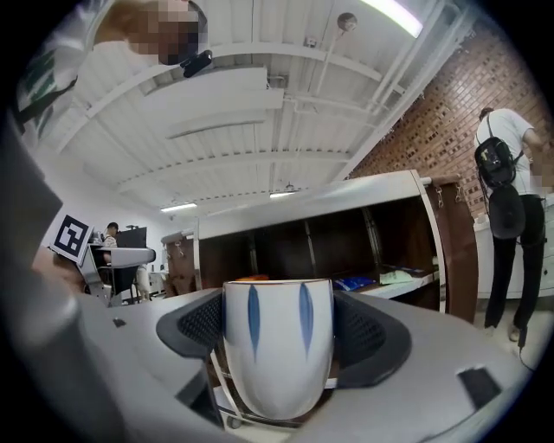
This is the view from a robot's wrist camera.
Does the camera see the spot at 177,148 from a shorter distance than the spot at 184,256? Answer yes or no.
no
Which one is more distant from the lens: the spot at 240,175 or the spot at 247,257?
the spot at 240,175
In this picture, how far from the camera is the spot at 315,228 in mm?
~730 millimeters
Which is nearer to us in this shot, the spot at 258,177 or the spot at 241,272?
the spot at 241,272
